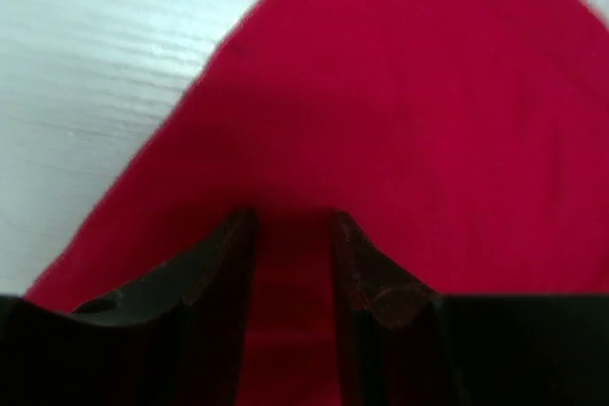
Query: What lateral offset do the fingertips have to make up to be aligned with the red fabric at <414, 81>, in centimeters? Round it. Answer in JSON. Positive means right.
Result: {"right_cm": 4}
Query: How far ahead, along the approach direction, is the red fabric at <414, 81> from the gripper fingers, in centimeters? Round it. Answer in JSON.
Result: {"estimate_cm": 4}
